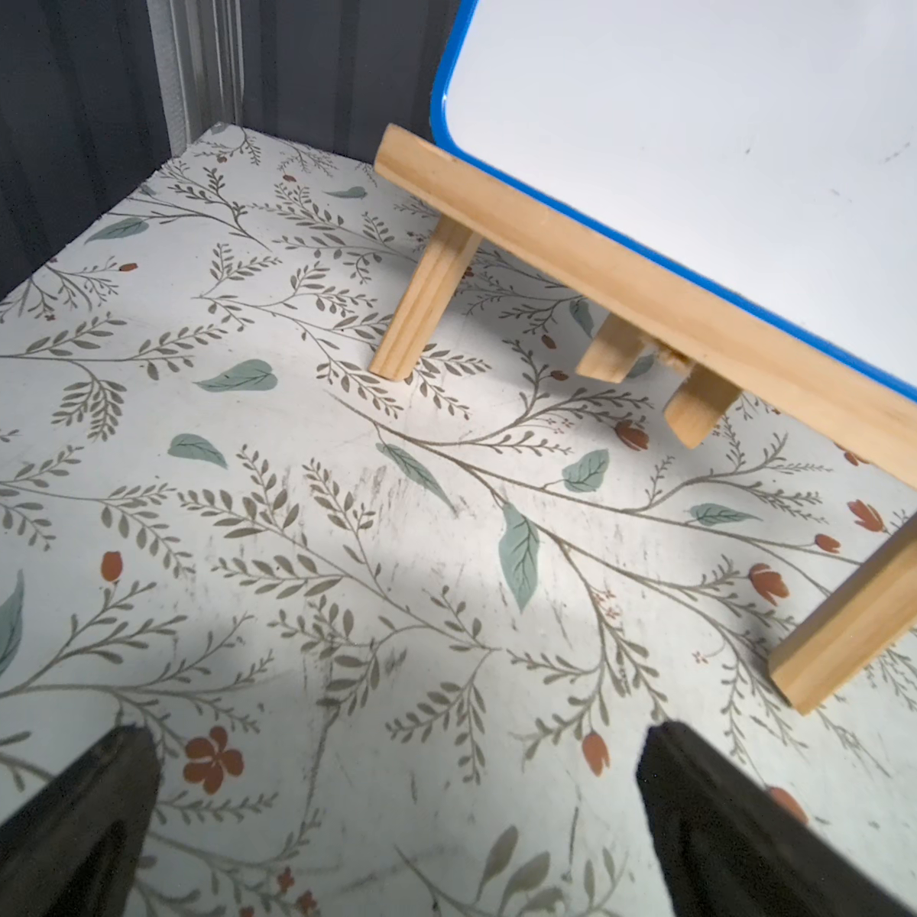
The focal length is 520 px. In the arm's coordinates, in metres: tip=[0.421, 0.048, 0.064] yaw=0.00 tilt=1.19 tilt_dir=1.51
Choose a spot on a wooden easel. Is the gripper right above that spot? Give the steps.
Wooden easel: pixel (691, 343)
Going straight down, the gripper lands at: (365, 801)
Error right in the image ~ 0.081 m
Error up in the image ~ 0.092 m
Image right, in the arm's axes = (cos(yaw), sin(yaw)) = (cos(0.00), sin(0.00)) = (1.000, 0.000)
Image up, in the arm's axes = (-sin(yaw), cos(yaw)) = (0.000, 1.000)
Move = error right * image right + error up * image up = 0.081 * (1.000, 0.000) + 0.092 * (0.000, 1.000) = (0.081, 0.092) m
Target = tip + move = (0.421, 0.048) + (0.081, 0.092) = (0.502, 0.140) m
Length of the move = sqrt(0.081**2 + 0.092**2) = 0.123 m
Lined up (within 0.02 m)? 0.123 >= 0.02, so no
